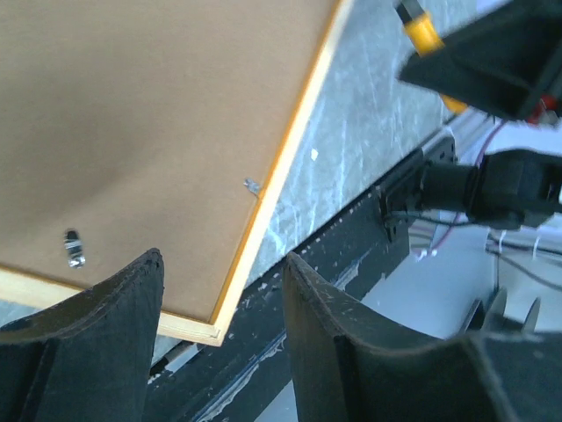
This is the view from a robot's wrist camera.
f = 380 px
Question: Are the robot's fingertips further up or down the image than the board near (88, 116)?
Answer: In the image, the robot's fingertips appear further down.

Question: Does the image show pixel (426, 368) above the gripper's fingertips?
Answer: No.

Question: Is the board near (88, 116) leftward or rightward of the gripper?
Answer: I'd say left.

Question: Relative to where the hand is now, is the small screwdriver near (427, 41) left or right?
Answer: Looks like right.

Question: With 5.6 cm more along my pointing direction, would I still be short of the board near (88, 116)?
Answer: Yes

